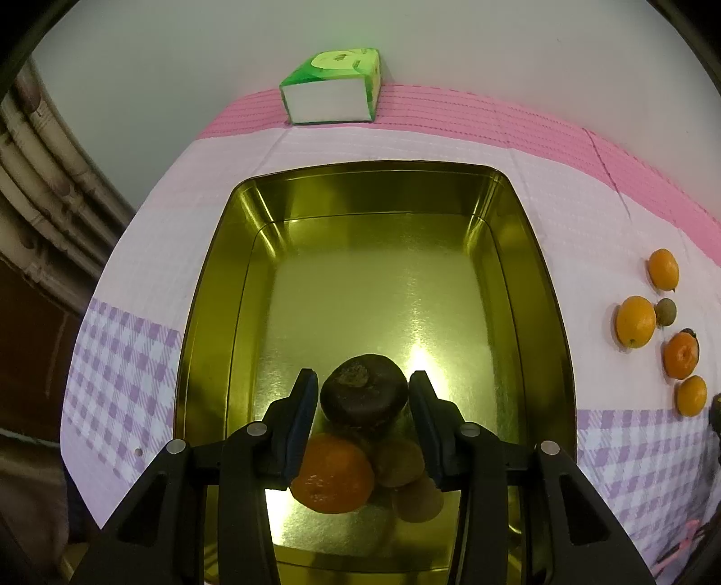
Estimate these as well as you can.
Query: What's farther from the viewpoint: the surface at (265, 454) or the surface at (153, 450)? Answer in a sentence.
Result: My answer is the surface at (153, 450).
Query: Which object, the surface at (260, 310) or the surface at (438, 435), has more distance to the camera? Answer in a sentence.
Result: The surface at (260, 310) is further away.
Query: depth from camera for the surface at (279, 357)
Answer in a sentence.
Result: It's 15.5 centimeters away.
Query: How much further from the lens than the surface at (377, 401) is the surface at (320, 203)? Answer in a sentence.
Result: I'd say 6.9 centimeters.
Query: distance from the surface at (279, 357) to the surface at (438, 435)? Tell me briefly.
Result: roughly 10.8 centimeters
